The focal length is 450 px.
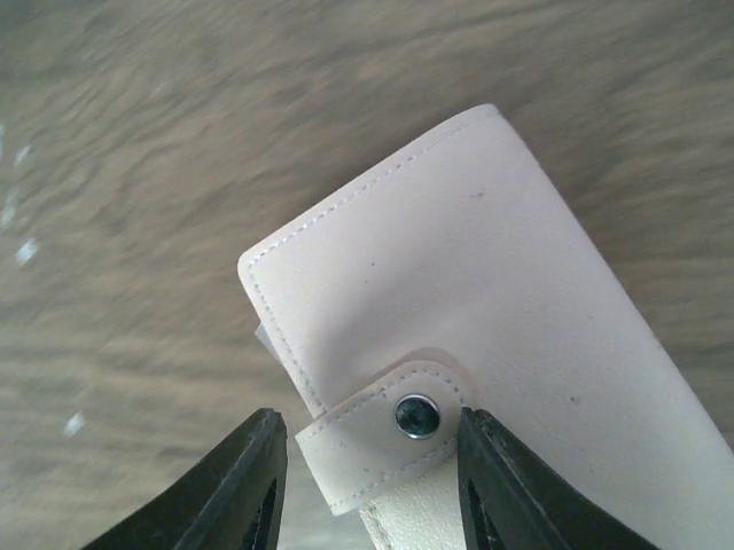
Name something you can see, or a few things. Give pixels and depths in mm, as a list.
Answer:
- tan card holder (459, 264): 95 mm

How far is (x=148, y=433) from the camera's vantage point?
5.73 inches

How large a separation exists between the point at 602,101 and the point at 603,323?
5.1cm

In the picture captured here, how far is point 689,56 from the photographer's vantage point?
95 mm

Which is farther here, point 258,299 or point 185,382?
point 185,382

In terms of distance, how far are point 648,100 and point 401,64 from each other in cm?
5.9

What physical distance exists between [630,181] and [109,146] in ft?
0.520

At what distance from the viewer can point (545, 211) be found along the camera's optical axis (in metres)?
0.093

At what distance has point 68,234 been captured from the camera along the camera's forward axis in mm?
159

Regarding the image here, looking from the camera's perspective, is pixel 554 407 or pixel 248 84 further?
pixel 248 84

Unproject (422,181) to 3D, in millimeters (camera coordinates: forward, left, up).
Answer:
(99, -13, 21)

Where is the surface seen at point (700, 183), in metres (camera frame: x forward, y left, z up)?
(0.095, -0.072, 0.019)

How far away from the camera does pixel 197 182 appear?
14.0 cm

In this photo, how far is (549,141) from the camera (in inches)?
4.13

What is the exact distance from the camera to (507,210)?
3.71 inches

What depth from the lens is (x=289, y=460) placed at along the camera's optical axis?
0.418ft

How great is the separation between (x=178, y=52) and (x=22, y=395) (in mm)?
138

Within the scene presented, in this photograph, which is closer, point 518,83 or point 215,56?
point 518,83
